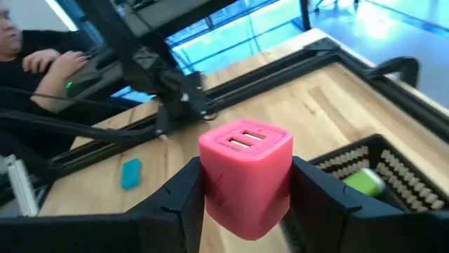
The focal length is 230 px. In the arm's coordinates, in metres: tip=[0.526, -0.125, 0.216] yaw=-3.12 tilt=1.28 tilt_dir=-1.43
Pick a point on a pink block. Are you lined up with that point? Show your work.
Pink block: at (246, 173)
Where the gripper would land if it went straight down: (251, 166)
Gap right in the image ≈ 0.003 m
Gap up in the image ≈ -0.020 m
Image right, in the arm's axes = (cos(yaw), sin(yaw)) = (cos(-3.12), sin(-3.12)) = (-1.000, -0.022)
Image up, in the arm's axes = (-sin(yaw), cos(yaw)) = (0.022, -1.000)
Move = gap right × image right + gap up × image up = 0.003 × (-1.000, -0.022) + (-0.020) × (0.022, -1.000) = (-0.003, 0.020) m
New position = tip + move = (0.526, -0.125) + (-0.003, 0.020) = (0.523, -0.105) m
Distance to move = √((-0.003)² + 0.020²) = 0.02022 m
Lined up (within 0.02 m)? 0.02022 ≥ 0.02, so no
